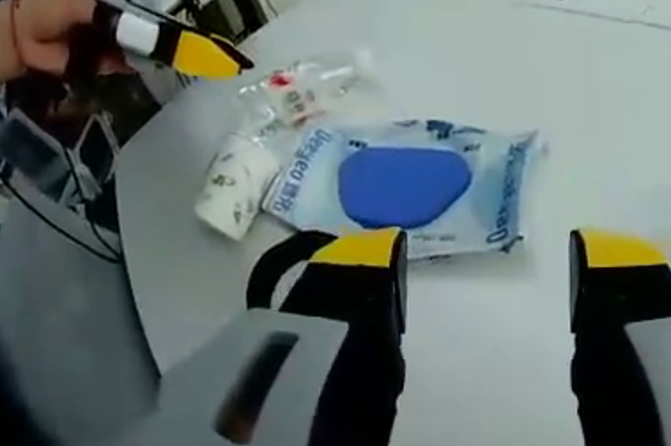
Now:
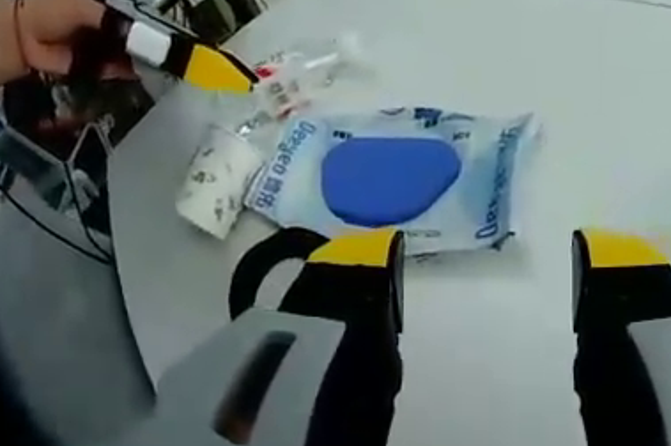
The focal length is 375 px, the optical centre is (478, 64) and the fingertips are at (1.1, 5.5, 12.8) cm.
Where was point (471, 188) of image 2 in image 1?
[482, 196]
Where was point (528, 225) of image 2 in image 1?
[534, 229]
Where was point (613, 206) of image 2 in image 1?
[610, 214]
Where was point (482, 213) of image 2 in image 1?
[492, 219]
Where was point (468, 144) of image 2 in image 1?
[478, 156]
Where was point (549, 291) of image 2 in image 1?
[550, 292]
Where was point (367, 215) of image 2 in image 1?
[383, 220]
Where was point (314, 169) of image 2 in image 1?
[331, 175]
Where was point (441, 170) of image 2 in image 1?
[453, 180]
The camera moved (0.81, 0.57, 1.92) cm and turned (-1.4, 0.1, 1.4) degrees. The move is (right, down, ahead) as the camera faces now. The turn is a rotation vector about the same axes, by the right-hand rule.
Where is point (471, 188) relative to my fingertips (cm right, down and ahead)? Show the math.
In image 1: (482, 196)
Lens distortion: too large to triangulate
Depth by eye ≈ 22.1 cm
Right of the camera ≈ -0.4 cm
Down from the camera ≈ 7.6 cm
Offset = (right, down, depth) − fingertips = (-0.4, 7.6, 22.1) − (1.1, 5.5, 12.8) = (-1.5, 2.1, 9.3) cm
Between the fingers? no
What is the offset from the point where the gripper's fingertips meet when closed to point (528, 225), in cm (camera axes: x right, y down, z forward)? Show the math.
In image 1: (534, 229)
Lens distortion: too large to triangulate
Depth by eye ≈ 20.3 cm
Right of the camera ≈ 2.9 cm
Down from the camera ≈ 9.3 cm
Offset = (right, down, depth) − fingertips = (2.9, 9.3, 20.3) − (1.1, 5.5, 12.8) = (1.8, 3.8, 7.5) cm
Between the fingers? no
